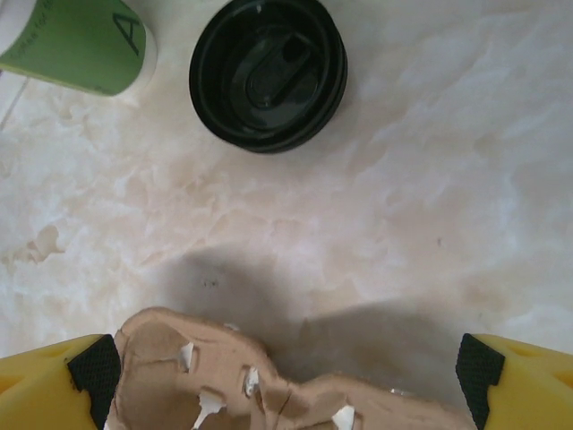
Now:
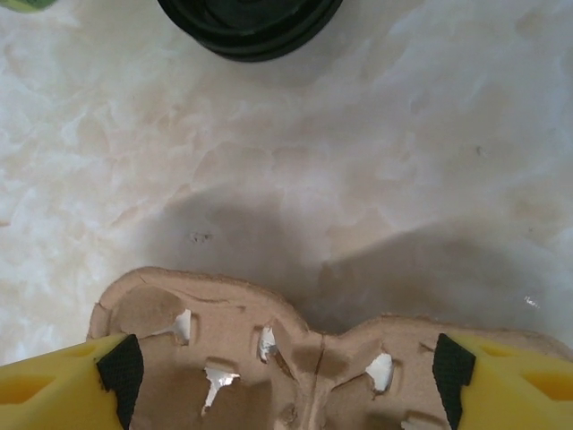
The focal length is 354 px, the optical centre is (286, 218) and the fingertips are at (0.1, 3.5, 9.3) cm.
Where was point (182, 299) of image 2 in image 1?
[183, 336]
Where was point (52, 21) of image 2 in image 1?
[120, 101]
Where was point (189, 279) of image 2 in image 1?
[189, 322]
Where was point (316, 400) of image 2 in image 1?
out of view
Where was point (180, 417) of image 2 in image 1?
out of view
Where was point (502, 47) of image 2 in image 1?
[463, 159]
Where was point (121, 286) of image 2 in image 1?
[138, 319]
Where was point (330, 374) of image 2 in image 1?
[291, 416]
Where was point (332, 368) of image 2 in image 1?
[294, 411]
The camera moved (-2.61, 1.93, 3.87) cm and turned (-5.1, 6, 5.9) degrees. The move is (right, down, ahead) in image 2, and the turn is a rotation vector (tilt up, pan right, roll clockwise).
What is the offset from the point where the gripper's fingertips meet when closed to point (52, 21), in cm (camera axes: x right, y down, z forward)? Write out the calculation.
In image 1: (120, 101)
Lens distortion: small
Without the rotation = (120, 101) rotated by (5.1, -6, -5.9) degrees = (51, 78)
Disparity in y = 78 - 21 = 57 px
Pixels from centre = 78 - 218 = -140 px
Depth = (focal length · move down - pixels from centre · move ahead) / disparity = (354 · 1.93 - (-140) · 3.87) / 57 = (683.22 - (-541.8)) / 57 = 1225.02 / 57 = 21.5 cm
Right of the camera ≈ -14.5 cm
Down from the camera ≈ -12.2 cm
From the fingertips = (right, down, depth) - fingertips = (-14.5, -12.2, 21.5) - (0.1, 3.5, 9.3) = (-14.6, -15.7, 12.2) cm
Between the fingers? no
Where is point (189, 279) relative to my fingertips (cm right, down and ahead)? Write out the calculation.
In image 1: (189, 322)
Lens distortion: small
Without the rotation = (189, 322) rotated by (5.1, -6, -5.9) degrees = (161, 303)
Disparity in x = 161 - 189 = -28 px
Pixels from centre = 161 - 286 = -125 px
Depth = (focal length · move right - pixels from centre · move ahead) / disparity = (354 · (-2.61) - (-125) · 3.87) / (-28) = (-923.94 - (-483.75)) / (-28) = -440.19 / (-28) = 15.7 cm
Right of the camera = (x - centre x) · depth / focal length = (189 - 286) · 15.7 / 354 = -4.3 cm
Down from the camera = (y - centre y) · depth / focal length = (279 - 218) · 15.7 / 354 = 2.7 cm
From the fingertips = (right, down, depth) - fingertips = (-4.3, 2.7, 15.7) - (0.1, 3.5, 9.3) = (-4.4, -0.8, 6.4) cm
Between the fingers? no
